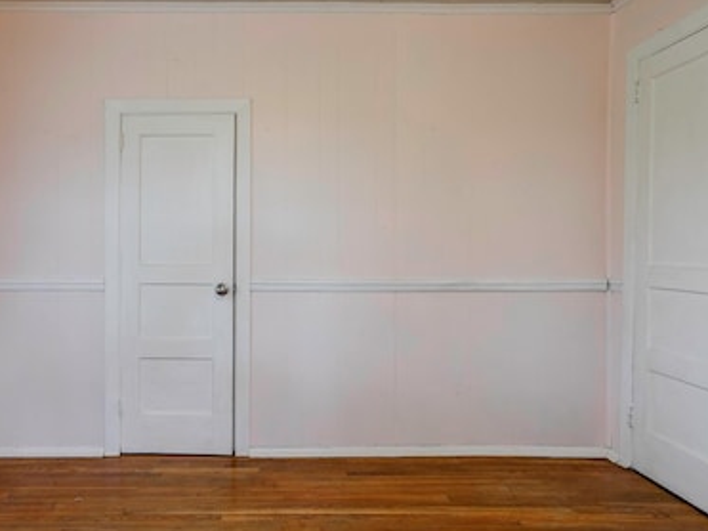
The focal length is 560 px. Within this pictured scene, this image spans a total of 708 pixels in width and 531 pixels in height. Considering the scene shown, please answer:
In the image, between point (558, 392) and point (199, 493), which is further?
point (558, 392)

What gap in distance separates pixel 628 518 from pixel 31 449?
2.95 m

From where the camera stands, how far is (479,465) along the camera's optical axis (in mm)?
3110

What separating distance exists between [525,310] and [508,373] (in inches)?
14.2

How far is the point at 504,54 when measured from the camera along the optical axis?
317 cm

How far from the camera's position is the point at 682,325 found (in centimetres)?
280

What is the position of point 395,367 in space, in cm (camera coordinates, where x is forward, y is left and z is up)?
(318, -21, -56)

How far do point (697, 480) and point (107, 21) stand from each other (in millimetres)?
3634

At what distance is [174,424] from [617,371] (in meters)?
2.42

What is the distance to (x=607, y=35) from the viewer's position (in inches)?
128

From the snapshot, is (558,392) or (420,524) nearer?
(420,524)

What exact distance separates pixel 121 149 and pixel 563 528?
2.76 meters

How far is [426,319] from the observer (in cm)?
319

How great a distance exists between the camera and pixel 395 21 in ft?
10.1

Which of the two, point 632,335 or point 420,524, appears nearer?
point 420,524

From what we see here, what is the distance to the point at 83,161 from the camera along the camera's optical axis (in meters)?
2.91

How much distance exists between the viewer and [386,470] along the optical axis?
299 centimetres

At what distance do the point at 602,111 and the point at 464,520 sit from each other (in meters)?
2.24

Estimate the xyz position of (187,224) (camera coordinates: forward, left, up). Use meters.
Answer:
(2.99, 0.92, 0.23)

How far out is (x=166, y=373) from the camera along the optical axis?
119 inches

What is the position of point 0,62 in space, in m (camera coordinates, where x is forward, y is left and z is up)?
(2.83, 1.92, 1.10)
